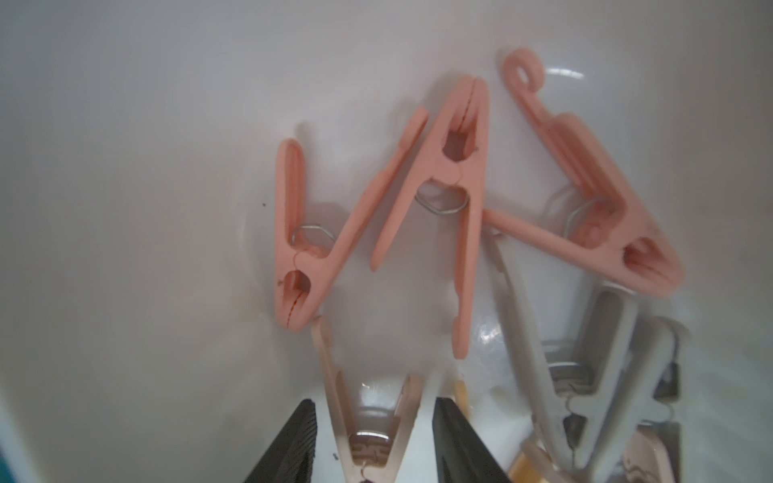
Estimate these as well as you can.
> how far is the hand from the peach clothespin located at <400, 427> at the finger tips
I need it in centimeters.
1.6
